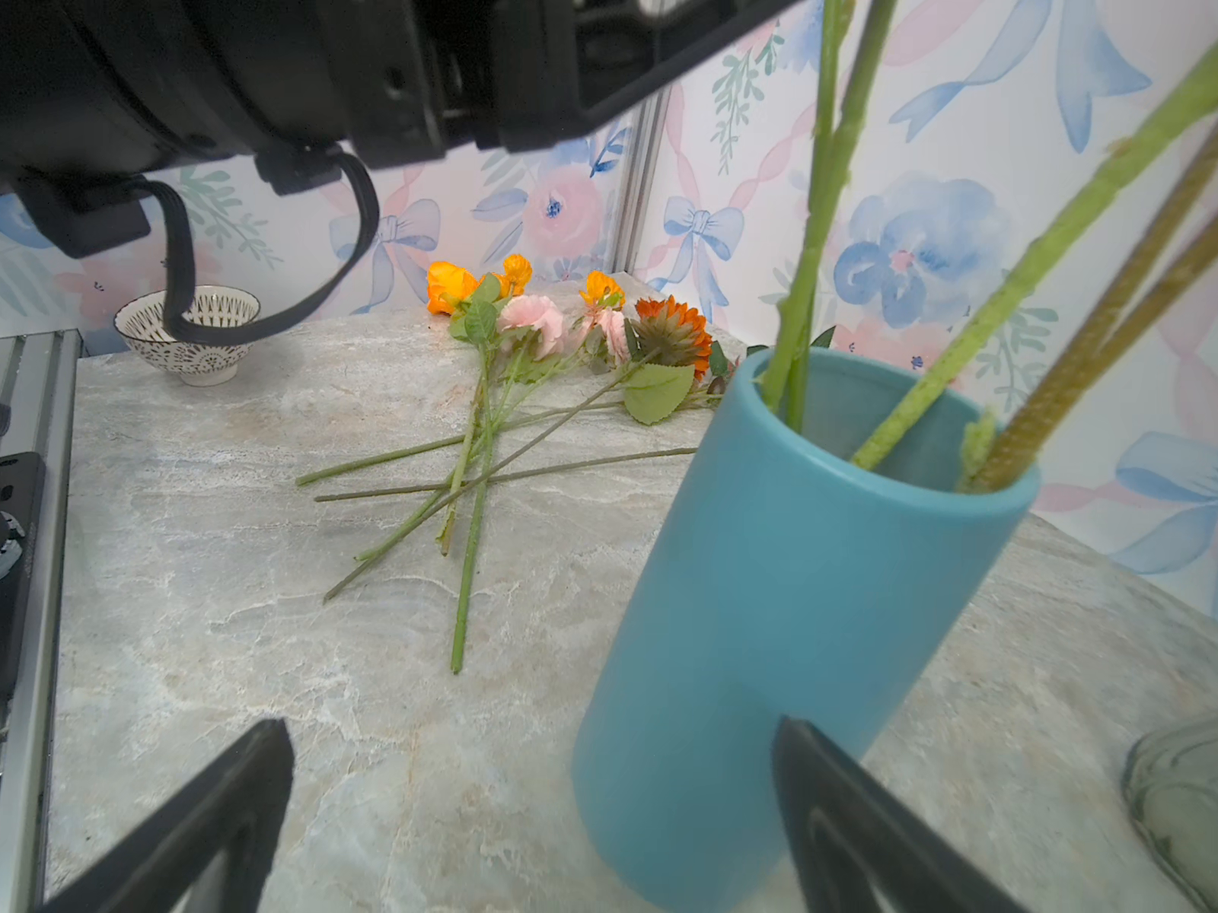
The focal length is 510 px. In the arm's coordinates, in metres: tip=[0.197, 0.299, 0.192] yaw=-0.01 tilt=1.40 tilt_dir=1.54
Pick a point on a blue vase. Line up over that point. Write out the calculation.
Blue vase: at (817, 565)
Spot straight below the gripper: below the picture
Offset right in the picture: about 0.068 m
Offset up in the picture: about 0.036 m
Picture right, in the arm's axes = (cos(yaw), sin(yaw)) = (cos(-0.01), sin(-0.01)) = (1.000, -0.010)
Picture up, in the arm's axes = (-sin(yaw), cos(yaw)) = (0.010, 1.000)
Move = offset right * picture right + offset up * picture up = 0.068 * (1.000, -0.010) + 0.036 * (0.010, 1.000) = (0.068, 0.035) m
Target = tip + move = (0.197, 0.299) + (0.068, 0.035) = (0.265, 0.334) m
Distance to move = sqrt(0.068^2 + 0.035^2) = 0.076 m
Lined up before moving (within 0.02 m)? 0.076 >= 0.02, so no
